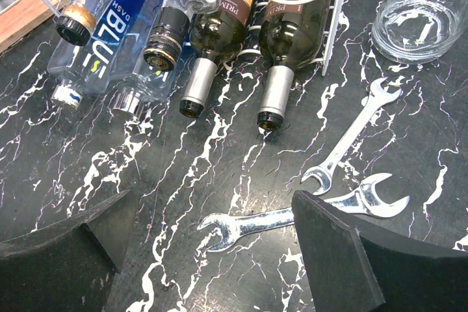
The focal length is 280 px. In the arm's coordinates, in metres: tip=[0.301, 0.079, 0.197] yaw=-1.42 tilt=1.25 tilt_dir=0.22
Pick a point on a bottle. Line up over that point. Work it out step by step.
Bottle: pixel (294, 22)
Where the gripper would land: (244, 232)
Gap right in the image ≈ 0.072 m
Gap up in the image ≈ 0.217 m
Image right, in the arm's axes = (cos(yaw), sin(yaw)) = (cos(-1.42), sin(-1.42)) = (0.150, -0.989)
Image up, in the arm's axes = (-sin(yaw), cos(yaw)) = (0.989, 0.150)
Move = gap right · image right + gap up · image up = 0.072 · (0.150, -0.989) + 0.217 · (0.989, 0.150) = (0.225, -0.039) m
New position = tip + move = (0.301, 0.079) + (0.225, -0.039) = (0.526, 0.040) m
Length of the move = √(0.225² + (-0.039)²) = 0.228 m
Already lined up (within 0.02 m)? 0.228 ≥ 0.02, so no
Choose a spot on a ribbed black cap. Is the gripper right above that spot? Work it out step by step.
Ribbed black cap: pixel (72, 30)
Where the gripper would land: (244, 232)
Gap right in the image ≈ -0.134 m
Gap up in the image ≈ 0.163 m
Image right, in the arm's axes = (cos(yaw), sin(yaw)) = (cos(-1.42), sin(-1.42)) = (0.150, -0.989)
Image up, in the arm's axes = (-sin(yaw), cos(yaw)) = (0.989, 0.150)
Move = gap right · image right + gap up · image up = -0.134 · (0.150, -0.989) + 0.163 · (0.989, 0.150) = (0.141, 0.157) m
New position = tip + move = (0.301, 0.079) + (0.141, 0.157) = (0.442, 0.236) m
Length of the move = √(0.141² + 0.157²) = 0.211 m
Lined up (within 0.02 m)? 0.211 ≥ 0.02, so no
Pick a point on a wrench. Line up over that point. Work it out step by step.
Wrench: pixel (321, 172)
Where the gripper would land: (244, 232)
Gap right in the image ≈ 0.091 m
Gap up in the image ≈ 0.064 m
Image right, in the arm's axes = (cos(yaw), sin(yaw)) = (cos(-1.42), sin(-1.42)) = (0.150, -0.989)
Image up, in the arm's axes = (-sin(yaw), cos(yaw)) = (0.989, 0.150)
Move = gap right · image right + gap up · image up = 0.091 · (0.150, -0.989) + 0.064 · (0.989, 0.150) = (0.077, -0.080) m
New position = tip + move = (0.301, 0.079) + (0.077, -0.080) = (0.378, -0.001) m
Length of the move = √(0.077² + (-0.080)²) = 0.111 m
Already lined up (within 0.02 m)? 0.111 ≥ 0.02, so no
